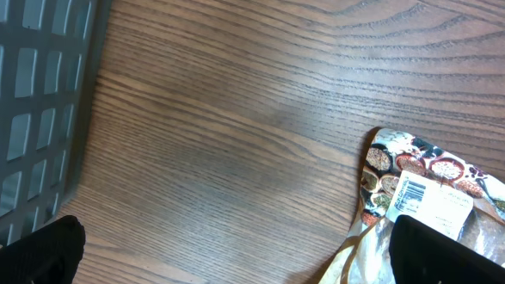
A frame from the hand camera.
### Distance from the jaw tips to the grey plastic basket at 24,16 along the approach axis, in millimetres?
approximately 85 mm

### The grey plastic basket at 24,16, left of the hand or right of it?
left

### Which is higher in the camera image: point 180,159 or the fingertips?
point 180,159

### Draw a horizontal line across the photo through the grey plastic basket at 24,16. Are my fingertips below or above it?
below

